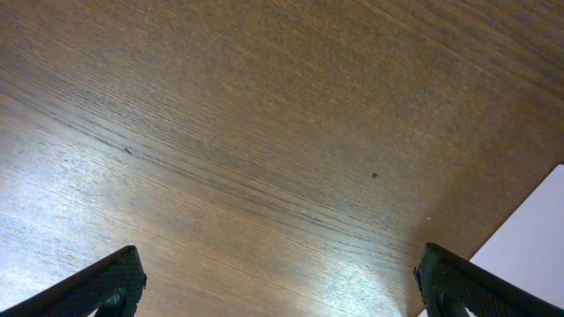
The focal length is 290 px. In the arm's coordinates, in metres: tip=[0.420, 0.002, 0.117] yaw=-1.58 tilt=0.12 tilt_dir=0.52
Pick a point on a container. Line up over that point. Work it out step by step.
Container: pixel (539, 239)
Spot straight below the gripper: (292, 147)
Offset right in the picture ≈ 0.198 m
Offset up in the picture ≈ -0.072 m
Picture right, in the arm's axes = (cos(yaw), sin(yaw)) = (cos(-1.58), sin(-1.58)) = (-0.009, -1.000)
Picture up, in the arm's axes = (-sin(yaw), cos(yaw)) = (1.000, -0.009)
Move = offset right * picture right + offset up * picture up = 0.198 * (-0.009, -1.000) + (-0.072) * (1.000, -0.009) = (-0.074, -0.197) m
New position = tip + move = (0.420, 0.002) + (-0.074, -0.197) = (0.346, -0.195) m
Distance to move = sqrt((-0.074)^2 + (-0.197)^2) = 0.210 m
Already lined up (within 0.02 m)? 0.210 >= 0.02, so no
